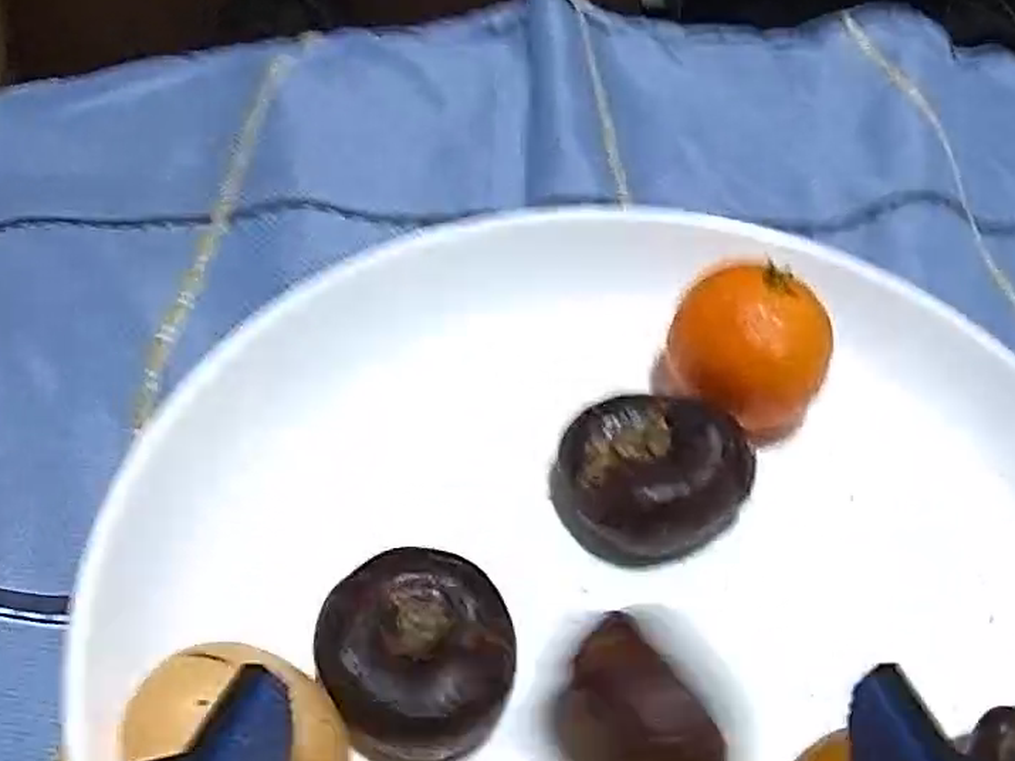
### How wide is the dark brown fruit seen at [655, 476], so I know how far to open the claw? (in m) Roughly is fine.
~0.05m

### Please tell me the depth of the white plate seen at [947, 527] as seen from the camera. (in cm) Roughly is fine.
~22cm

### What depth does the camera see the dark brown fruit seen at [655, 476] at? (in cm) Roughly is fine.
~20cm

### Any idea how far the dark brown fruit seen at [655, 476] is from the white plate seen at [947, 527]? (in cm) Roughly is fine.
~9cm

